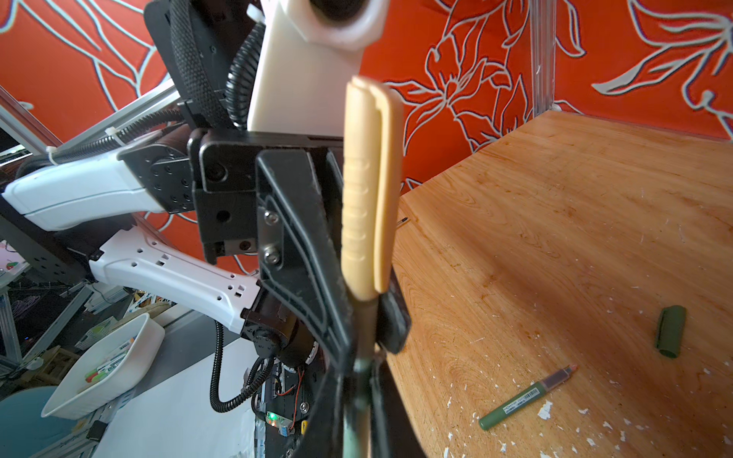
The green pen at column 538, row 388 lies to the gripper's right.
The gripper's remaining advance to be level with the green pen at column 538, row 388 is 4.6 in.
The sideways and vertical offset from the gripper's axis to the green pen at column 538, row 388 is 7.8 in to the right and 7.6 in down.
